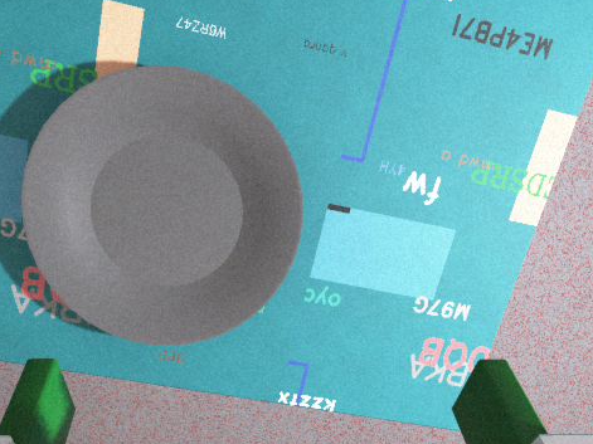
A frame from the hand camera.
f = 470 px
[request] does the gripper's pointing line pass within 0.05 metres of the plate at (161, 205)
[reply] No.
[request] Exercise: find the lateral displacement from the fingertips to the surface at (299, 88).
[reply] Right by 0.042 metres.
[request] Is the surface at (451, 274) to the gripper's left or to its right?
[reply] Right.
